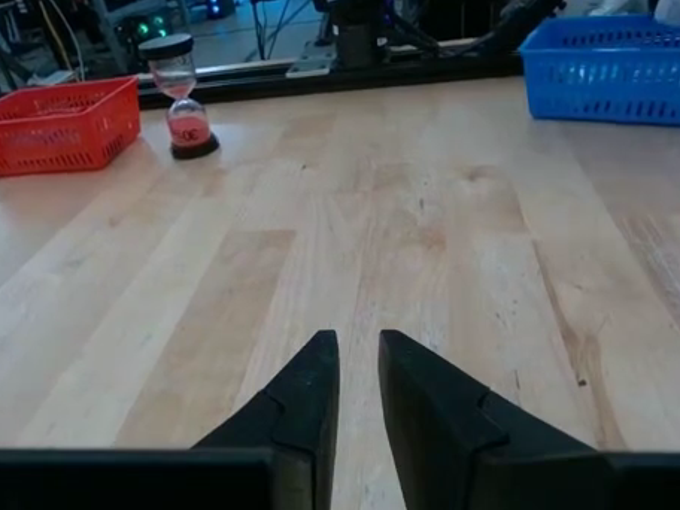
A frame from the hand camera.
**Question:** distance camera the surface at [213, 296]
(in millimeters) Use a full sentence.
**Answer:** From the viewpoint of this photo, the surface at [213, 296] is 267 millimeters away.

**Question:** What distance separates the surface at [348, 70] from the camera, in millimeters? Use a full sentence.
**Answer:** The scene depth at the surface at [348, 70] is 533 millimeters.

**Question:** Distance of the surface at [155, 304] from the lens, in millimeters? Use a full sentence.
**Answer:** Looking through the camera, the surface at [155, 304] is about 267 millimeters away.

**Question:** Roughly how far is the surface at [120, 15] from the surface at [212, 21] in the actual scene, in millimeters? Use a full sentence.
**Answer:** The actual distance between the surface at [120, 15] and the surface at [212, 21] is close to 1113 millimeters.

**Question:** How far away from the viewer does the surface at [212, 21] sit, in millimeters? Use a full sentence.
**Answer:** The depth of the surface at [212, 21] is 4687 millimeters.

**Question:** How much further from the camera does the surface at [369, 117] appear to be than the surface at [440, 436], in millimeters? Use a full sentence.
**Answer:** The difference in camera distance, the surface at [369, 117] minus the surface at [440, 436], is 395 millimeters.

